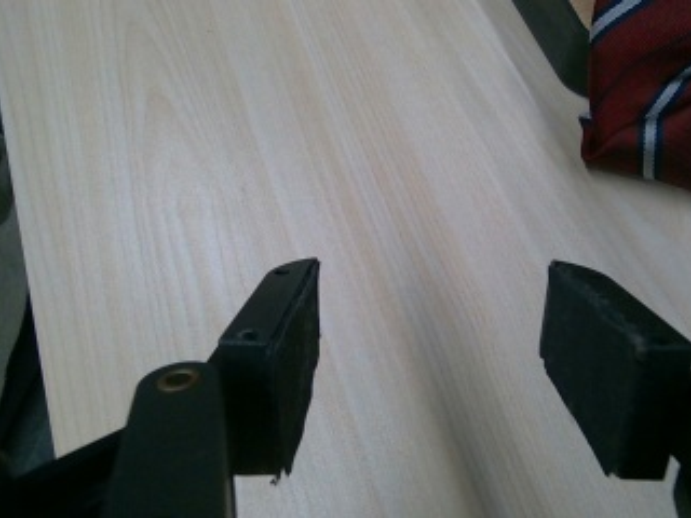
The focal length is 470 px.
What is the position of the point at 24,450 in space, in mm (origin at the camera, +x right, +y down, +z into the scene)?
(-172, 103, 268)

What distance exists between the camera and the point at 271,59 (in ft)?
0.683

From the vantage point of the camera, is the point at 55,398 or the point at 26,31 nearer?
the point at 55,398

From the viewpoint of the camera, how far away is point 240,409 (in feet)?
0.245

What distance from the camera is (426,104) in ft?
0.624

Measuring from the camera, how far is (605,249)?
0.163 m

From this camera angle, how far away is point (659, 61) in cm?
14.3

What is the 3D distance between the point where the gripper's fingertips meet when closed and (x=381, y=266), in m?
0.065

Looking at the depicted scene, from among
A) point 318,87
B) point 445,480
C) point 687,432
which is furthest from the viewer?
point 318,87

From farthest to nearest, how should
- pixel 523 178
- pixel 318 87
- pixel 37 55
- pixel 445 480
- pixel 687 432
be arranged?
1. pixel 37 55
2. pixel 318 87
3. pixel 523 178
4. pixel 445 480
5. pixel 687 432

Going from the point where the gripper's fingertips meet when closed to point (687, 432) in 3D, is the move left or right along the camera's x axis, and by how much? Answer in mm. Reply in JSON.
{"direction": "right", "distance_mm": 31}

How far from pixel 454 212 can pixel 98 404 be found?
150 millimetres

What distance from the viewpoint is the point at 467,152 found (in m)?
0.182

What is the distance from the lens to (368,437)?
161 millimetres

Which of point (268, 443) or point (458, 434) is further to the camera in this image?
point (458, 434)

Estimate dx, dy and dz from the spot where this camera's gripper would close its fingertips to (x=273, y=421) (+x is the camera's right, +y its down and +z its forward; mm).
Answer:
(-30, 19, -36)

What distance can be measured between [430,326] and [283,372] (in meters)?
0.098

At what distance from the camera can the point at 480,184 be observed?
0.178 metres

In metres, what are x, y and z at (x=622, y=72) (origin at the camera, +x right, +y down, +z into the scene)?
(0.092, -0.062, 0.147)

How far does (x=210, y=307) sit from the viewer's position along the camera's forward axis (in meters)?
0.183

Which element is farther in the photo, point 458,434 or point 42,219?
point 42,219

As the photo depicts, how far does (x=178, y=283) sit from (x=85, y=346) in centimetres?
4.2

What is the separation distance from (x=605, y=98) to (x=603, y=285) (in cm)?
10.2

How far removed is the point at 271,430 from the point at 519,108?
6.33 inches

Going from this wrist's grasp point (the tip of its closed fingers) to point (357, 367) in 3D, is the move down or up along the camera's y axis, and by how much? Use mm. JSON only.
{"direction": "down", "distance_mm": 32}

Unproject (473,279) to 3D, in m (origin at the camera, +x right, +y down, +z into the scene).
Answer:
(0.047, 0.008, 0.169)

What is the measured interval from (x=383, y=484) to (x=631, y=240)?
0.123 meters
